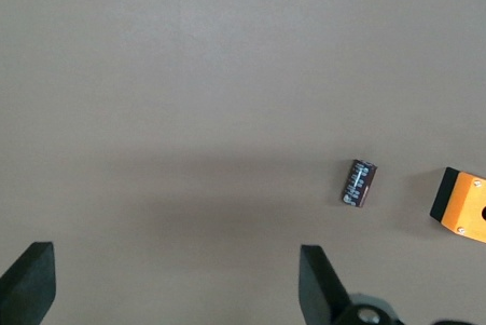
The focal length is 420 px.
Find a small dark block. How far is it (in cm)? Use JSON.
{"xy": [359, 184], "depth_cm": 56.9}
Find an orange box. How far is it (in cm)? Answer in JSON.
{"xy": [478, 206], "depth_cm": 53.6}
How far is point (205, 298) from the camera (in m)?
0.612
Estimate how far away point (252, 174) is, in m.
0.597
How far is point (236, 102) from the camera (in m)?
0.589
